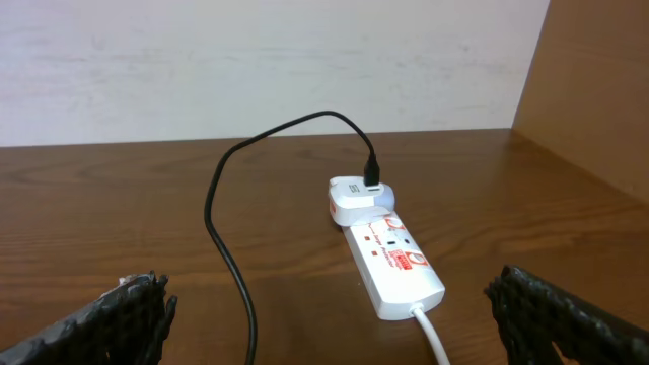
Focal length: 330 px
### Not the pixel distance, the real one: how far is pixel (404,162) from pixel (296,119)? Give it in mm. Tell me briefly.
Approximately 209 mm.

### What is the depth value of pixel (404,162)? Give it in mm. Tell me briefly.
543 mm.

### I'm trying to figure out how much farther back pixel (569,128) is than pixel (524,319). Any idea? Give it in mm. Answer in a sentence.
I'd say 495 mm.

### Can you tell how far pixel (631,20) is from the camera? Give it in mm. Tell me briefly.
About 466 mm.

